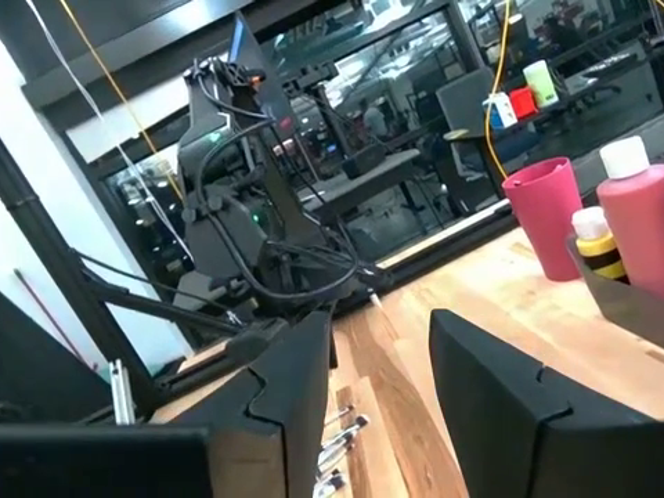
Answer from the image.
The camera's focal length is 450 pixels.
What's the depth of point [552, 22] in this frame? 3529 millimeters
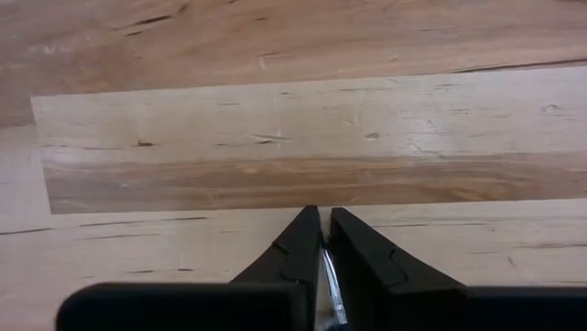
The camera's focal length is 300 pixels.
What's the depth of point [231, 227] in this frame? 107 millimeters
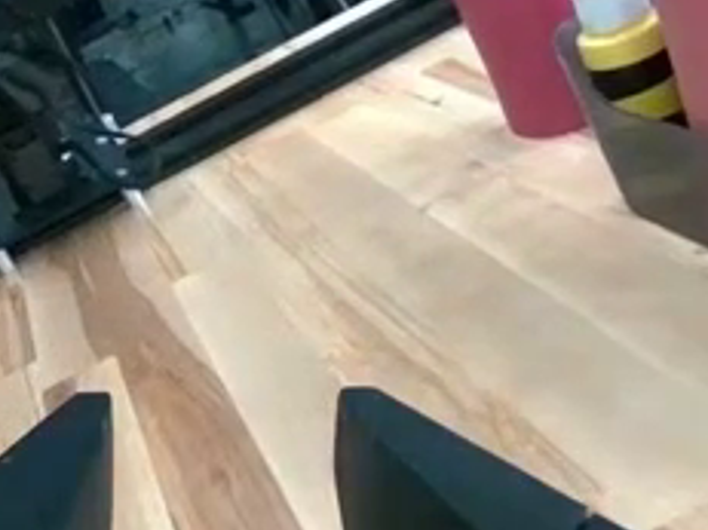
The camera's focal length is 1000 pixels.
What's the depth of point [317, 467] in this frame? 389 millimeters
